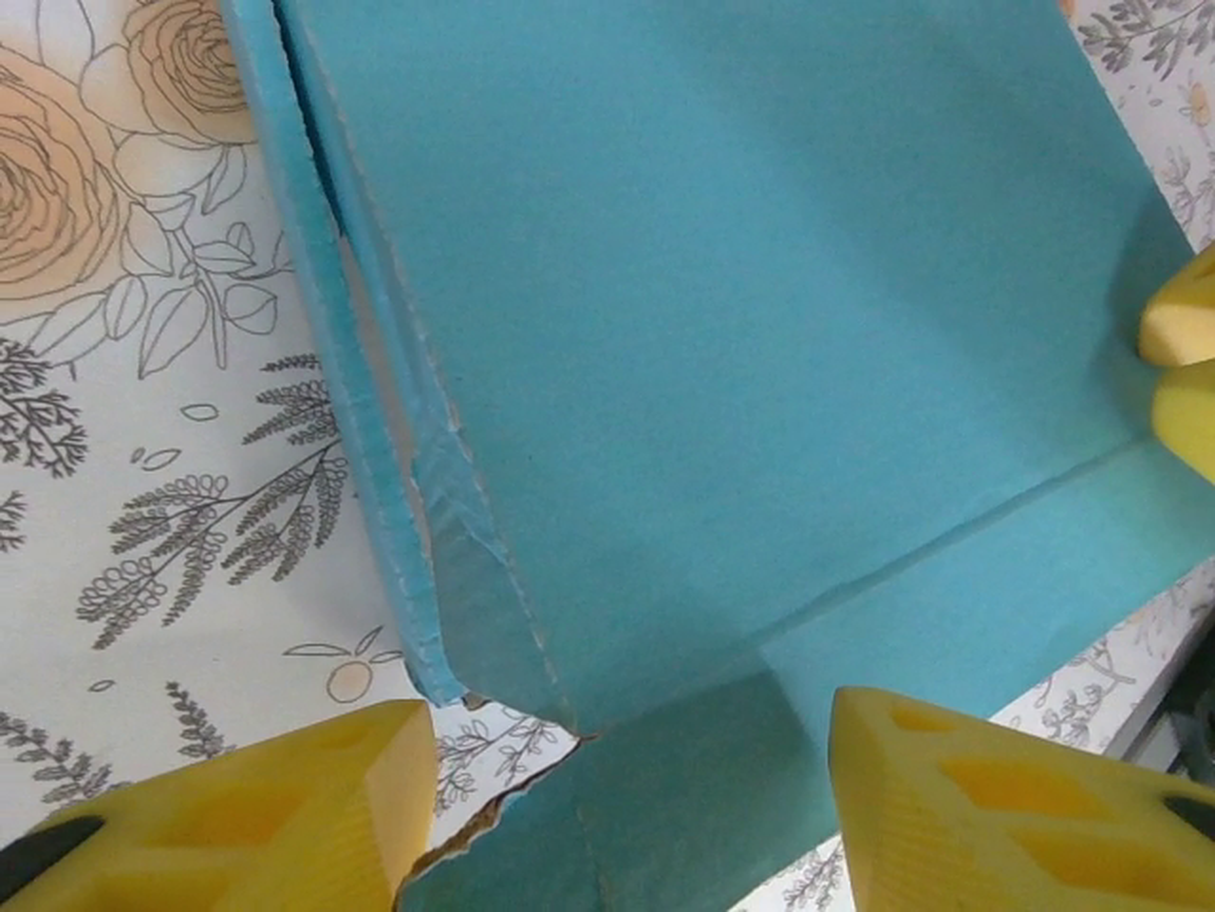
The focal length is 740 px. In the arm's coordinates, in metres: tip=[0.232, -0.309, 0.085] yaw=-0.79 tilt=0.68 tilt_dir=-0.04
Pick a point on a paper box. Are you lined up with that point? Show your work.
Paper box: pixel (760, 323)
Going straight down, the gripper lands at: (628, 728)
Offset right in the picture ≈ 0.030 m
Offset up in the picture ≈ 0.055 m
Picture right, in the arm's axes = (cos(yaw), sin(yaw)) = (cos(-0.79), sin(-0.79)) = (0.704, -0.710)
Picture up, in the arm's axes = (-sin(yaw), cos(yaw)) = (0.710, 0.704)
Move = offset right × picture right + offset up × picture up = 0.030 × (0.704, -0.710) + 0.055 × (0.710, 0.704) = (0.060, 0.017) m
New position = tip + move = (0.232, -0.309) + (0.060, 0.017) = (0.292, -0.292) m
Distance to move = √(0.060² + 0.017²) = 0.062 m
Lined up (within 0.02 m)? 0.062 ≥ 0.02, so no
